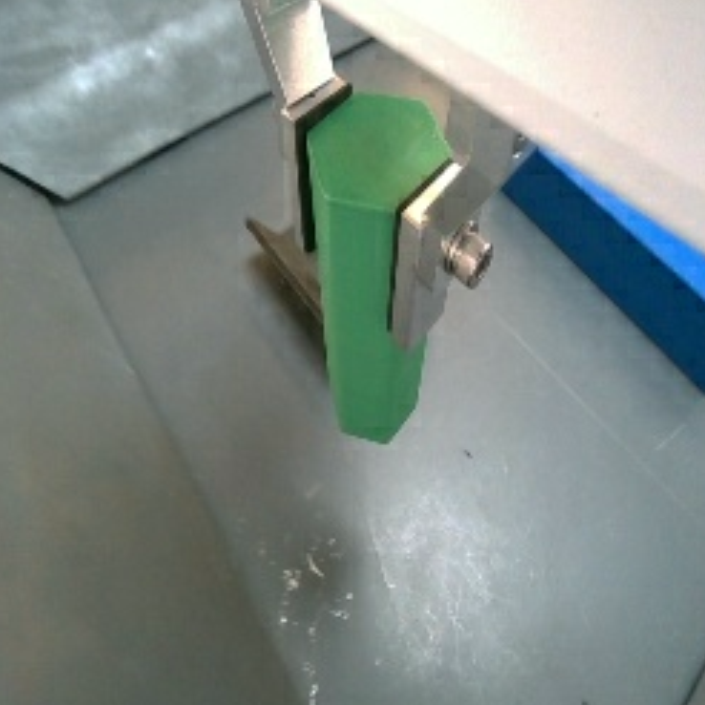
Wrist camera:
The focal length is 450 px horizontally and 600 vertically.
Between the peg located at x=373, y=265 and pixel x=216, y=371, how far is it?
around 24.4 centimeters
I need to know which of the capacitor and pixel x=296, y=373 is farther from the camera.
not in this picture
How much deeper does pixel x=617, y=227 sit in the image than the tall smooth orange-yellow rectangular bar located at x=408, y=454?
not in the image
